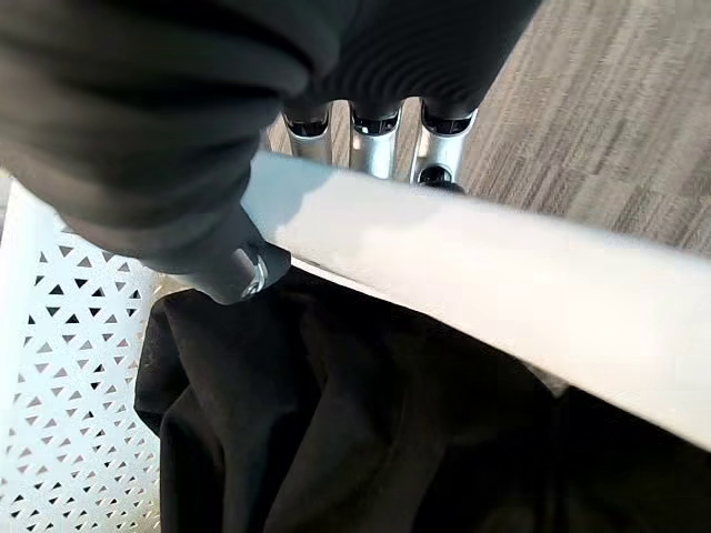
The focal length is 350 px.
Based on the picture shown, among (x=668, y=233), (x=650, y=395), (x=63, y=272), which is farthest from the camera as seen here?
(x=668, y=233)

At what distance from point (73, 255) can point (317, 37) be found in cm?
15.2

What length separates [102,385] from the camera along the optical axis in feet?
0.599

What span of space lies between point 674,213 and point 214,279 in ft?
2.294

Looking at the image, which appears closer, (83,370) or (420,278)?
(420,278)

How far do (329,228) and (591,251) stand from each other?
0.055 meters

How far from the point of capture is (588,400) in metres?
0.100

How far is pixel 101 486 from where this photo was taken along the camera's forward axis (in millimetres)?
211

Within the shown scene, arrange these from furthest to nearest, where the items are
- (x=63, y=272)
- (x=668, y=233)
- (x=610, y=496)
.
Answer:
(x=668, y=233)
(x=63, y=272)
(x=610, y=496)

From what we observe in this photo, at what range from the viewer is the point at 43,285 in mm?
160

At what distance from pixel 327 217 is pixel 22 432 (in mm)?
188

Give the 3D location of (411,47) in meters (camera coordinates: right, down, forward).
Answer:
(0.014, -0.044, 0.065)

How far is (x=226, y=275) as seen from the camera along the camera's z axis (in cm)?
9.7

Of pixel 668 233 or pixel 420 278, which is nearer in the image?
pixel 420 278

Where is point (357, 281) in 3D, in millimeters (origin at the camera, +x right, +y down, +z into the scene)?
(5, -1, 91)

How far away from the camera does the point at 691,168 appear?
1.709 feet

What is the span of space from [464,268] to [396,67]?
0.044 m

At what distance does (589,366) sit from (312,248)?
6.5cm

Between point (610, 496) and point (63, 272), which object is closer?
point (610, 496)

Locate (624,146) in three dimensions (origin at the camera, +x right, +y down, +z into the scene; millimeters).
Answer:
(474, -229, 579)

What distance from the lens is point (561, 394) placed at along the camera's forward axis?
105mm

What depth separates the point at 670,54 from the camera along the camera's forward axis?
54.5cm

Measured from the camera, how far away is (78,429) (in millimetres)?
182
